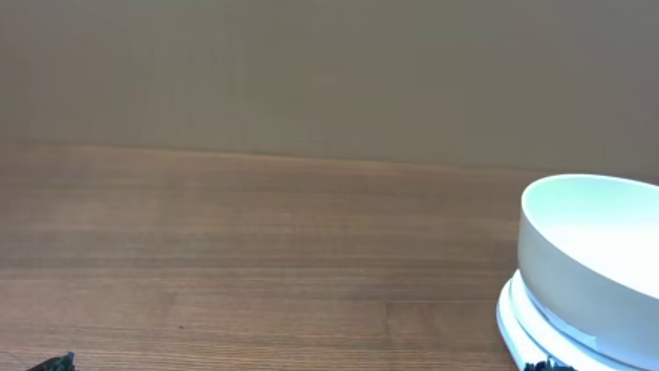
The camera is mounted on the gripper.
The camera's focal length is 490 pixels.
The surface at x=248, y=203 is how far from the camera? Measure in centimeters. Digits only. 50.3
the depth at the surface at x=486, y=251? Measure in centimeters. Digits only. 46.0
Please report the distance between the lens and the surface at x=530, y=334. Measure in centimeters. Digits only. 32.1
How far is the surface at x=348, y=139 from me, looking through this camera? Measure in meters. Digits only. 0.623
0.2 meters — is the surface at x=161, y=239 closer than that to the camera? no
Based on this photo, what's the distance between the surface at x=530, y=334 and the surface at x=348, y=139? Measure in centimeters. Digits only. 35.9
